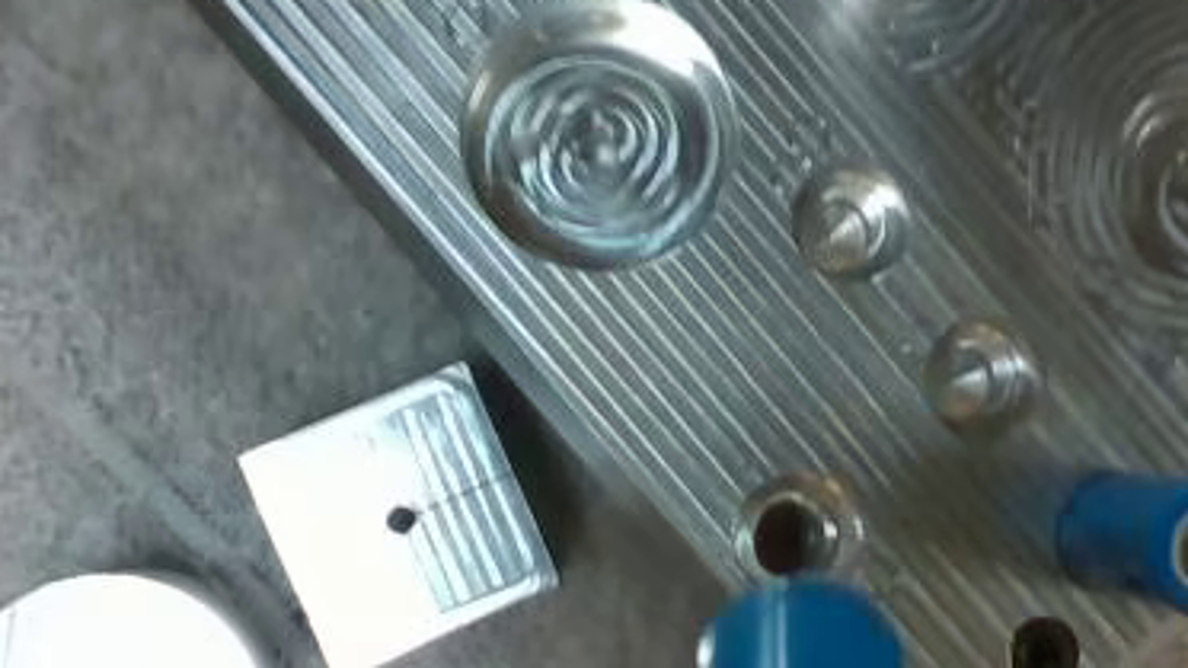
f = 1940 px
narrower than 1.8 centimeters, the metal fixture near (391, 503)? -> No.
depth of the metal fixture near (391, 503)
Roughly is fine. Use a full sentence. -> The range from the camera to the metal fixture near (391, 503) is 31 centimeters.
